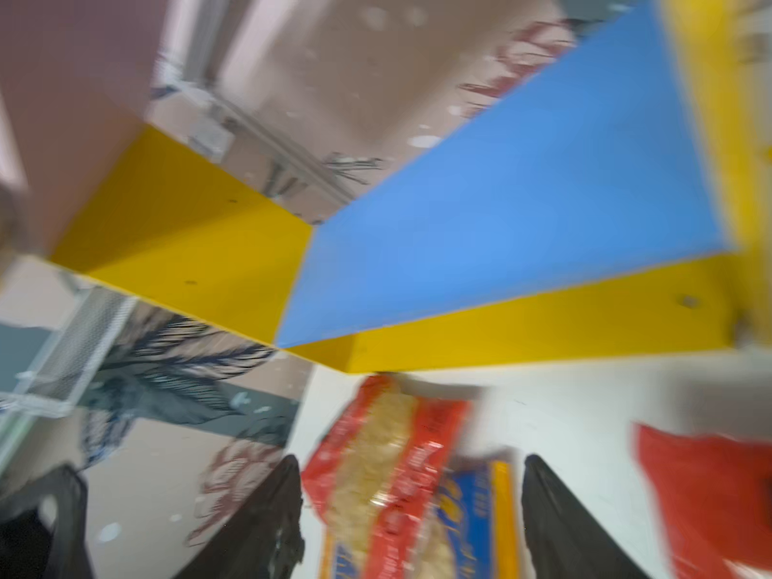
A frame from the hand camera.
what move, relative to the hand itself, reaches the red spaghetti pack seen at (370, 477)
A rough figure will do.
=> Approximately 45 millimeters left, 233 millimeters down and 159 millimeters forward.
